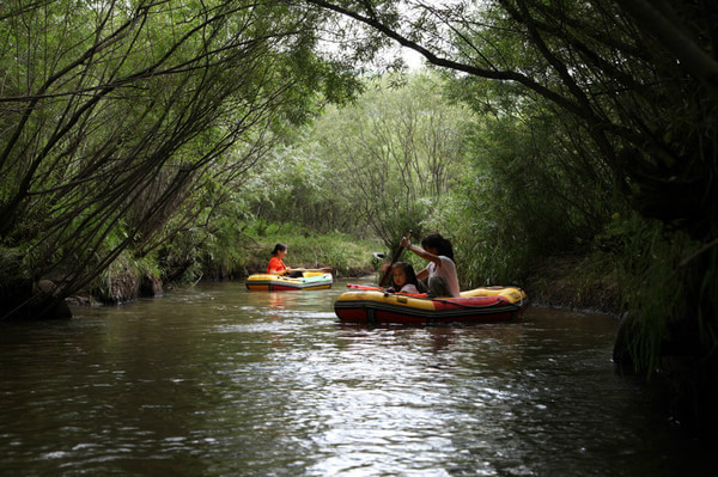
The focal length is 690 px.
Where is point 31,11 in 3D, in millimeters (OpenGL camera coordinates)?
(-3339, 2319, -7039)

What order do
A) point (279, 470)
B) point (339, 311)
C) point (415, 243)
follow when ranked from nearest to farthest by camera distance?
1. point (279, 470)
2. point (339, 311)
3. point (415, 243)

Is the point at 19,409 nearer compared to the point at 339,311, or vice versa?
the point at 19,409

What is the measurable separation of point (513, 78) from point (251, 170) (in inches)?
500

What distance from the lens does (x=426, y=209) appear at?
54.1ft

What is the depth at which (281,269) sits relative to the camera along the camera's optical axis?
55.2ft

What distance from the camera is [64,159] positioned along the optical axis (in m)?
9.00

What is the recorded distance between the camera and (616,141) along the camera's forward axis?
670 cm

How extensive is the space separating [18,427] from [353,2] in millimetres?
4772

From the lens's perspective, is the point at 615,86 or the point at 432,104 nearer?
the point at 615,86

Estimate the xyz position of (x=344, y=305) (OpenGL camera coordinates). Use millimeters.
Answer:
(-205, -918, -9453)

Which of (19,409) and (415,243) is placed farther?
(415,243)

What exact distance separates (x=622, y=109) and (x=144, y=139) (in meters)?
5.45

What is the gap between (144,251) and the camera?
14.1 metres

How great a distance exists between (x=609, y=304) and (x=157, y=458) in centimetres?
827

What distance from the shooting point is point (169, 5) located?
26.5ft

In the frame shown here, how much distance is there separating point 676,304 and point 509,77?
2963mm

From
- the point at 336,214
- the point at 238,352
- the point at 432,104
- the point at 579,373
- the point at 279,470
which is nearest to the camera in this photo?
the point at 279,470

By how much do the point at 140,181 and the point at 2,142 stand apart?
196 centimetres

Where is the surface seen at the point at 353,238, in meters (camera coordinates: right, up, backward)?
(-0.21, 0.00, -26.97)

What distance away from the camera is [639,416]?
4438 mm

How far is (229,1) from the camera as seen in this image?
7.20 metres

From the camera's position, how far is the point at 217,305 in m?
12.3
